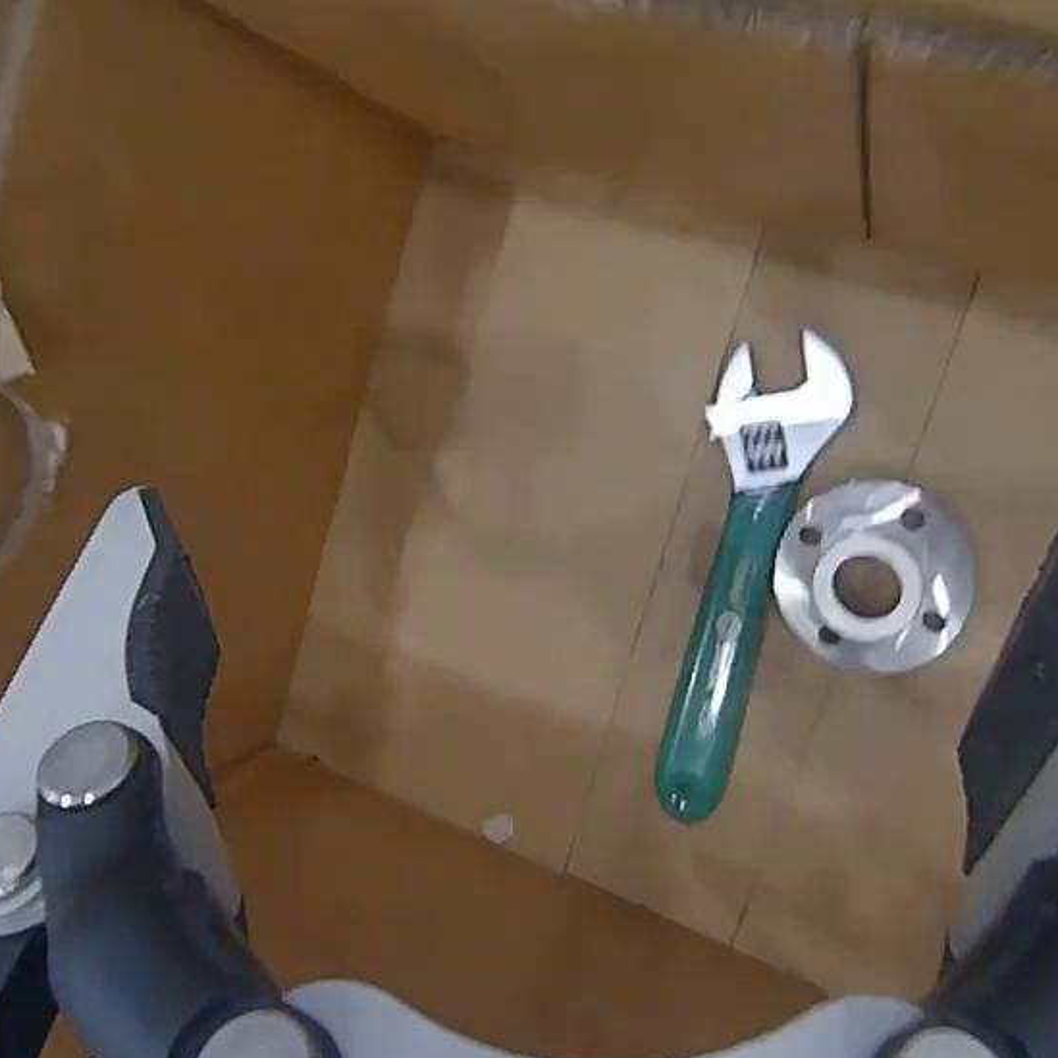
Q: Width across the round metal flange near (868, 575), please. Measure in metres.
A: 0.056 metres.
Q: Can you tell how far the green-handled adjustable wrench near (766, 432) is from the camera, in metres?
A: 0.270 metres.
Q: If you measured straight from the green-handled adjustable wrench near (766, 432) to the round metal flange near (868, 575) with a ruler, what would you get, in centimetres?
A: 5.0 centimetres.
